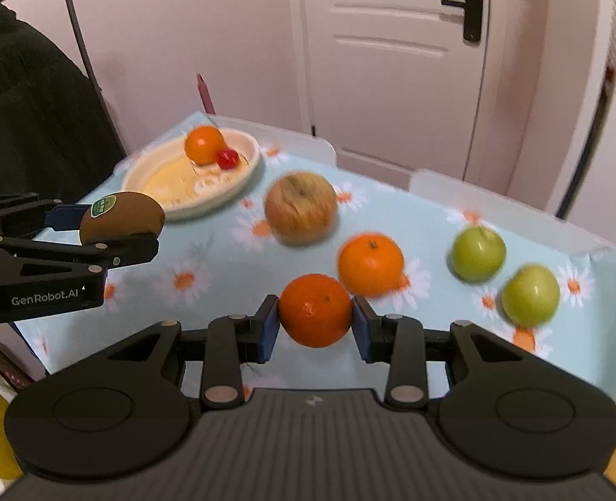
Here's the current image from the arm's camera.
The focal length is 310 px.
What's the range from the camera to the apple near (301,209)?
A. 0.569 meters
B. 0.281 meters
B

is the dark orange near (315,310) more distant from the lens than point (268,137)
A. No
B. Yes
A

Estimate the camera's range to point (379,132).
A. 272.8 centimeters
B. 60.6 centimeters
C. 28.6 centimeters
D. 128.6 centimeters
D

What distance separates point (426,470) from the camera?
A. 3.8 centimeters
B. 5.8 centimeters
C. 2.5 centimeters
A

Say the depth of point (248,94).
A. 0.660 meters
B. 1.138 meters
B

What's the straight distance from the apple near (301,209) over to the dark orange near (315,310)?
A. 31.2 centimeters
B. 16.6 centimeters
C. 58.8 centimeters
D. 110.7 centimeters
B

